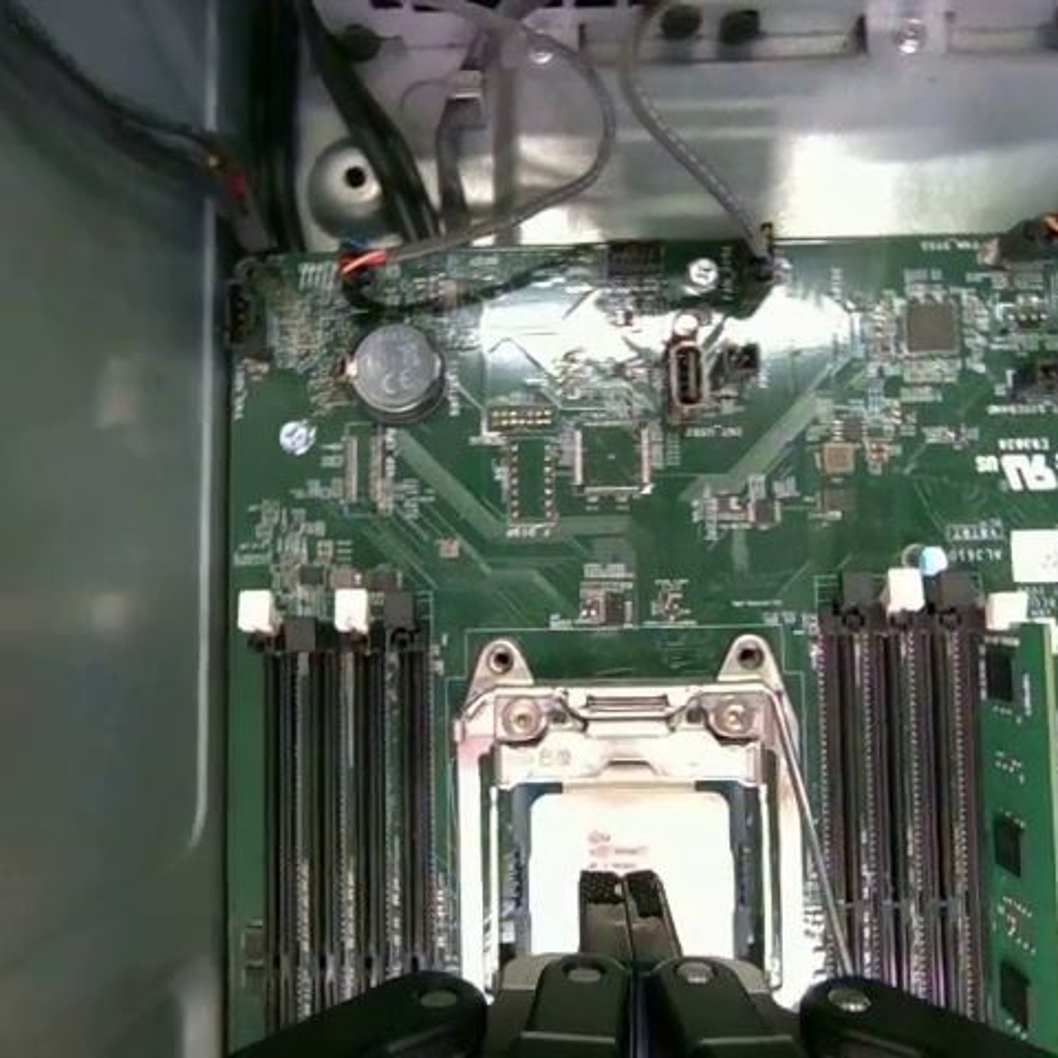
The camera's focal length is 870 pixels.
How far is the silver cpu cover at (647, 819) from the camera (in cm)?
19.2
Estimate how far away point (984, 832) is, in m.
0.186
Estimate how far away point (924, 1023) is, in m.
0.094
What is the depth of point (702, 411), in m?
0.197
